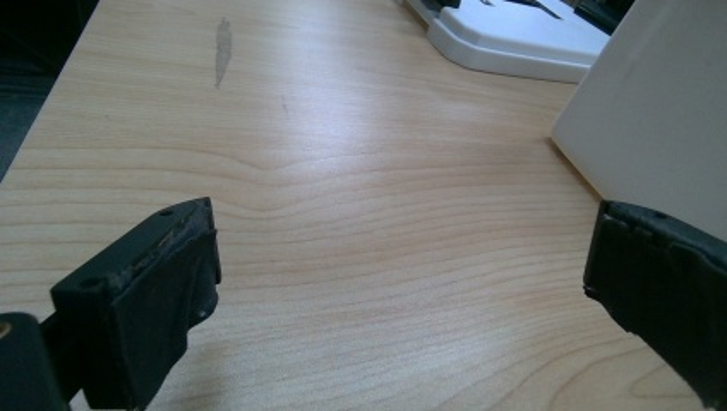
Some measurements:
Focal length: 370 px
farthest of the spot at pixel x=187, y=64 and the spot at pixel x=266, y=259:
The spot at pixel x=187, y=64
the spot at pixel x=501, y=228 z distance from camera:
22 centimeters
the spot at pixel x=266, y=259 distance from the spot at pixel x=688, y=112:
25 centimeters
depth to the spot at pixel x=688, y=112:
21 centimeters
